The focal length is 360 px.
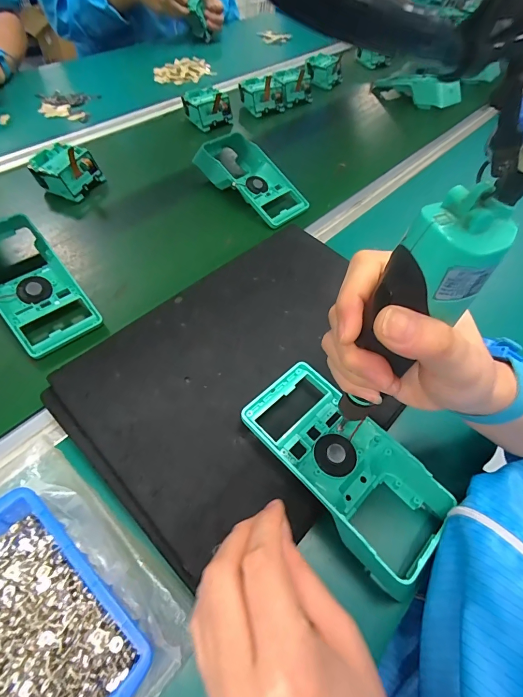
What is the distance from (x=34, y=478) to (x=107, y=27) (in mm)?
1090

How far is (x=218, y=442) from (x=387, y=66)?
1.062 m

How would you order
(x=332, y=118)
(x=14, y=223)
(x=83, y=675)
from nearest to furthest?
1. (x=83, y=675)
2. (x=14, y=223)
3. (x=332, y=118)

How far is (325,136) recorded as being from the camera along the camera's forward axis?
2.500 feet

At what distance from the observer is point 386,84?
829 mm

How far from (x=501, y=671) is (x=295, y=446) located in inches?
6.60

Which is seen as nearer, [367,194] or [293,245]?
[293,245]

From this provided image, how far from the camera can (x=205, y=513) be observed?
273 mm

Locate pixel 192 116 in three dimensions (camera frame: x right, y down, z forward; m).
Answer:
(-0.128, -0.431, 0.664)

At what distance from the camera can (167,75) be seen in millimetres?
773

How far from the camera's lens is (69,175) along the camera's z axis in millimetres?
515

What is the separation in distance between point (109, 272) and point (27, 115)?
17.36 inches

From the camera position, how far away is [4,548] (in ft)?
0.806

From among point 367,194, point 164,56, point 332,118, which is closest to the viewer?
point 367,194

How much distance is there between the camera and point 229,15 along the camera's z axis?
0.994 meters

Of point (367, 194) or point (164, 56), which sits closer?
point (367, 194)

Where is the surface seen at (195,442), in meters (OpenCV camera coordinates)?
(-0.056, 0.080, 0.302)

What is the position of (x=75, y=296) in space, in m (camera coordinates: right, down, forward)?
(-0.209, -0.059, 0.401)

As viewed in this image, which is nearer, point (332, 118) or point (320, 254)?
point (320, 254)

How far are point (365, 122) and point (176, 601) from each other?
88.7 cm

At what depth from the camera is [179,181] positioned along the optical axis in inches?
22.46

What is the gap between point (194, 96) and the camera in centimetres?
65.4

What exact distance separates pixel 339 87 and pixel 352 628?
990 millimetres
